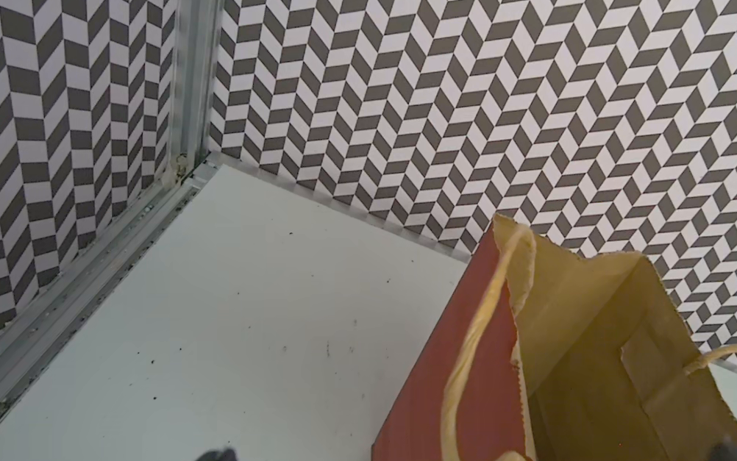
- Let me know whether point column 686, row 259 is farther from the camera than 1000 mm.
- no
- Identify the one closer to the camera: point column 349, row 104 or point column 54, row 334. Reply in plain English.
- Between point column 349, row 104 and point column 54, row 334, the lens is nearest to point column 54, row 334.
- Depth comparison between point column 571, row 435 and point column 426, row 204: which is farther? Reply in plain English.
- Measured from the camera, the farther of point column 571, row 435 and point column 426, row 204 is point column 426, row 204.
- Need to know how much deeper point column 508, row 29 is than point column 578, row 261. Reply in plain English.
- The distance from the camera to point column 508, row 29 exceeds that to point column 578, row 261 by 145 mm.
